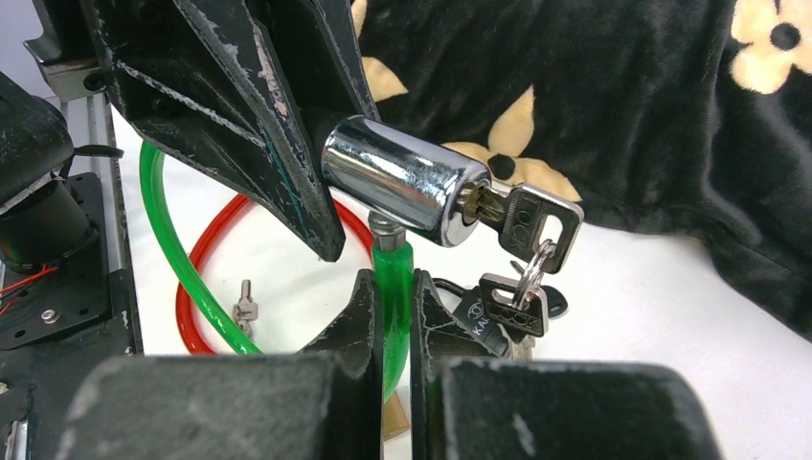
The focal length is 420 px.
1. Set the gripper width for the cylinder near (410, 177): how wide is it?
2.0 cm
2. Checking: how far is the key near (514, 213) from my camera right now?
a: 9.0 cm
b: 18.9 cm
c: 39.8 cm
a
